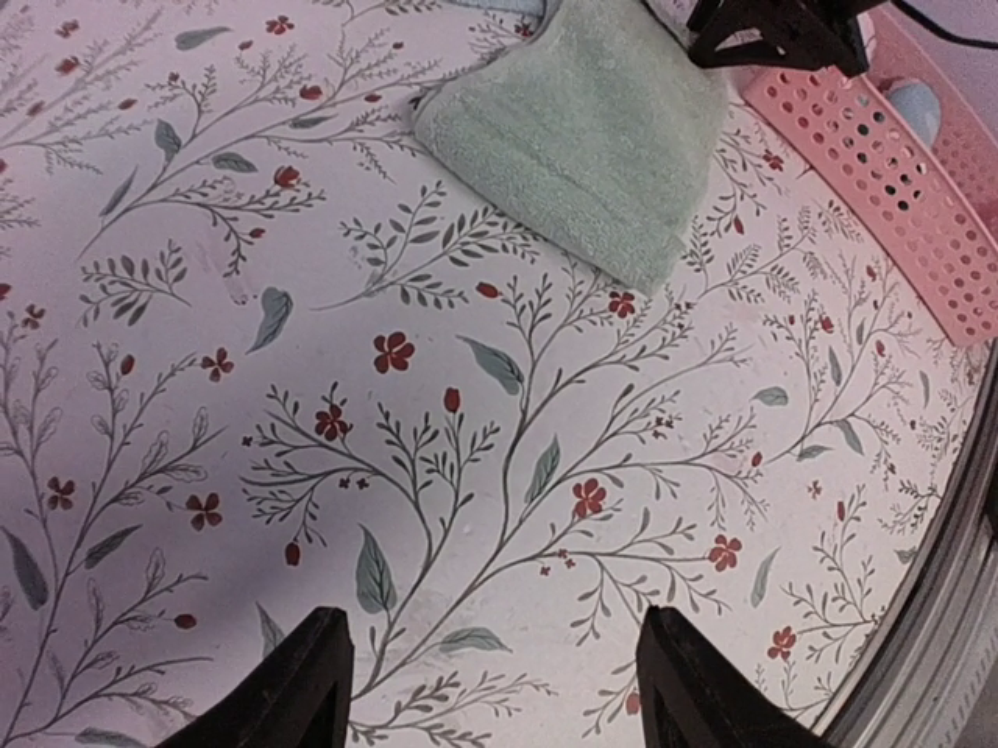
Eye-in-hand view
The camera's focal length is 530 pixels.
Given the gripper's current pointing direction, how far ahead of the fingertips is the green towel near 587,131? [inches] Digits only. 8.2
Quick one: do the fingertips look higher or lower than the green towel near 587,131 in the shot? lower
